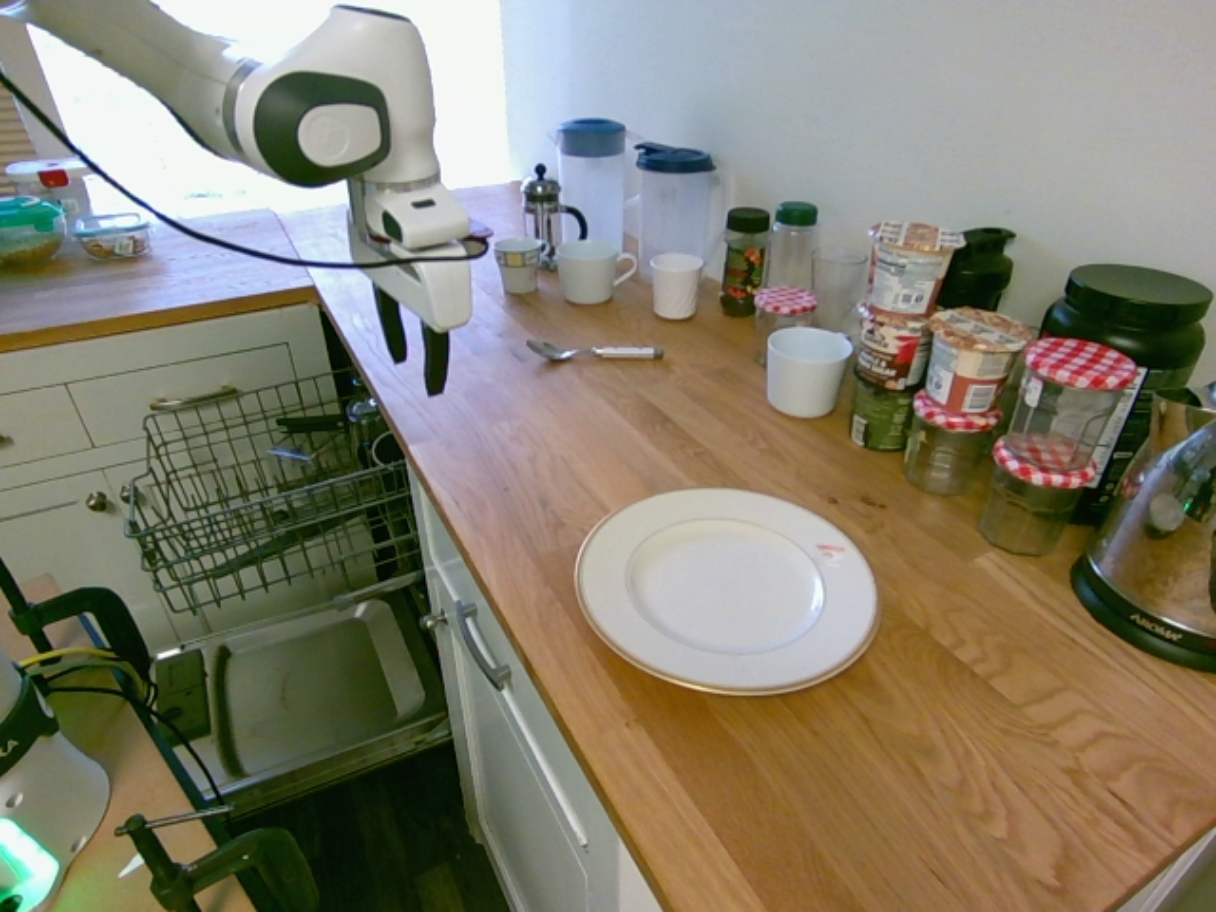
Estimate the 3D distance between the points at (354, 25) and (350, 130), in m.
0.08
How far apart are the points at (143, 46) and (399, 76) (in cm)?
18.8
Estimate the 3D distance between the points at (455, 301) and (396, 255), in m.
0.09
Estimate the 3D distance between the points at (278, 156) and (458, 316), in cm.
19.5
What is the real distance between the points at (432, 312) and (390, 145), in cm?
14.3
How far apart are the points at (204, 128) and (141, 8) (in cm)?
8.7
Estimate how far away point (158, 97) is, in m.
0.60
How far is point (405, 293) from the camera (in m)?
0.71
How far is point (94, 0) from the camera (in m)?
0.52
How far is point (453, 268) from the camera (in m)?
0.67
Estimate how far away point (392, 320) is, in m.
0.80
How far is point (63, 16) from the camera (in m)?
0.50
